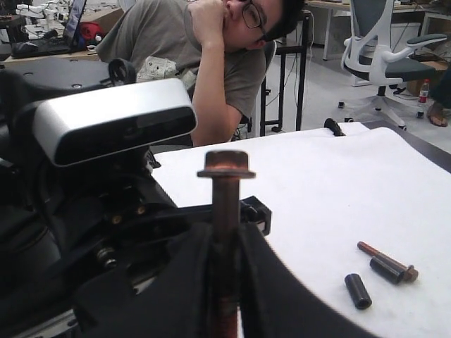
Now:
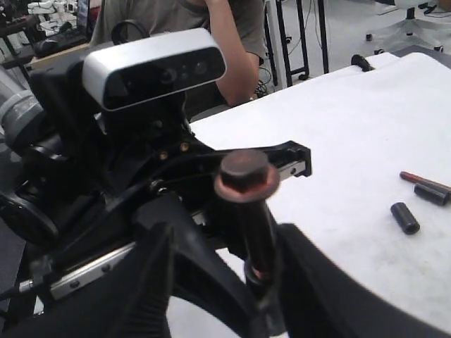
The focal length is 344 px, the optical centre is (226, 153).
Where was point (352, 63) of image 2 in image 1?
[325, 125]
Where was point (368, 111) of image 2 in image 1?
[334, 175]
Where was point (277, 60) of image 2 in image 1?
[254, 108]
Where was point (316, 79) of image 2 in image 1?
[288, 134]
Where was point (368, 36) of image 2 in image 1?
[340, 103]
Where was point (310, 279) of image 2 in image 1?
on the gripper
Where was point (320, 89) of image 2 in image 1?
[292, 144]
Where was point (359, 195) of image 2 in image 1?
[315, 259]
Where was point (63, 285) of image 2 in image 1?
out of view
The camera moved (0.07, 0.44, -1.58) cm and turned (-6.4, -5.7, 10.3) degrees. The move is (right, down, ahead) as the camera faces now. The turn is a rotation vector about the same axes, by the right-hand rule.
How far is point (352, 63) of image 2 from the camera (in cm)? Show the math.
Match in image 1: (325, 125)
Lens distortion: small
Without the rotation = (325, 125) rotated by (6.4, 5.7, -10.3) degrees = (355, 63)
Disparity in x = 355 - 352 = 3 px, too small to triangulate
Depth by eye: about 77.4 cm
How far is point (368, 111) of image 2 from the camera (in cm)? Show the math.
Match in image 1: (334, 175)
Lens distortion: small
Without the rotation = (334, 175) rotated by (6.4, 5.7, -10.3) degrees = (372, 113)
Disparity in x = 372 - 368 = 4 px, too small to triangulate
Depth by eye: about 59.9 cm
